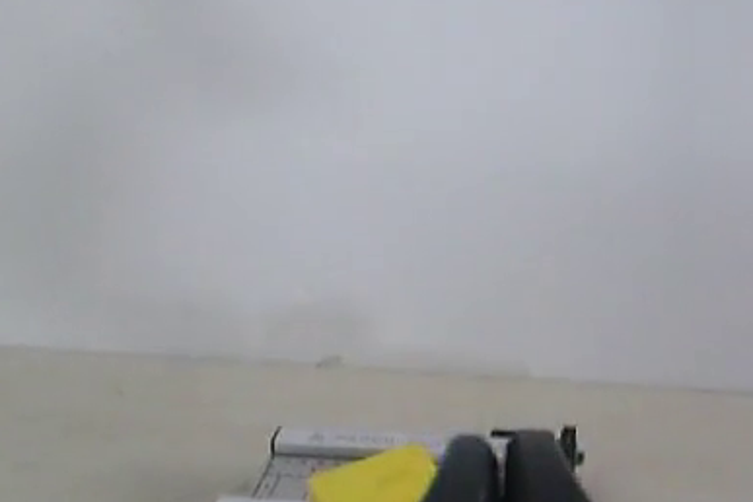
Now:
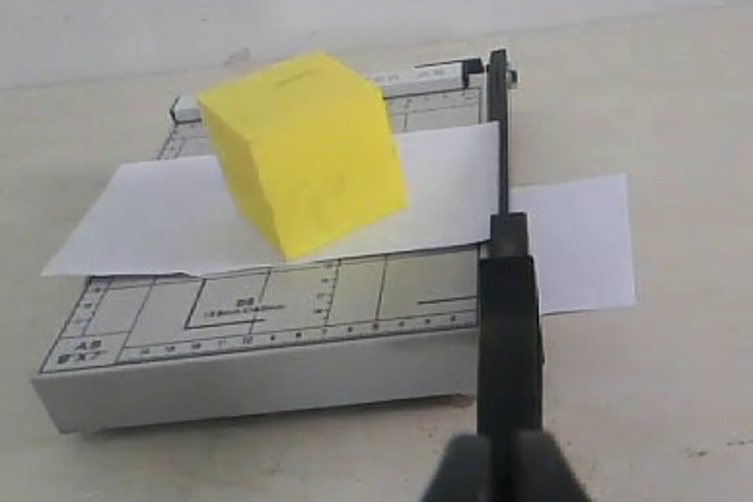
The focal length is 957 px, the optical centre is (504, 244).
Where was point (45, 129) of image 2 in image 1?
[149, 413]
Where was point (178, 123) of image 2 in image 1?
[275, 455]
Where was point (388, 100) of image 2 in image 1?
hidden
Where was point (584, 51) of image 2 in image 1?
[647, 419]
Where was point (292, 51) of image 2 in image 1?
[381, 366]
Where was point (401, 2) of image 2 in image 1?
[487, 342]
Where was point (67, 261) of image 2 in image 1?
out of view
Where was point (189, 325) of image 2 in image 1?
out of view
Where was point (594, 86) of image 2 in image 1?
[653, 464]
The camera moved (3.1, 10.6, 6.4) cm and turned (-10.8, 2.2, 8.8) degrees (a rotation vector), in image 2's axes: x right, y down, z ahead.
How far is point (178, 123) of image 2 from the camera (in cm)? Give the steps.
Same point in image 1: (275, 455)
Lens distortion: small
With the camera's turn undone = (275, 455) rotated by (10.8, -2.2, -8.8) degrees = (263, 308)
Parallax in y = 308 - 123 = 185 px
Pixels from centre = 308 - 244 = 64 px
Depth = (focal length * move down - pixels from centre * move ahead) / parallax = (957 * 10.6 - 64 * 6.4) / 185 = (10144.2 - 409.6) / 185 = 9734.6 / 185 = 52.6 cm
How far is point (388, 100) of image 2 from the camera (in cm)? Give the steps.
Same point in image 1: hidden, so can't triangulate
Estimated depth: about 52.3 cm
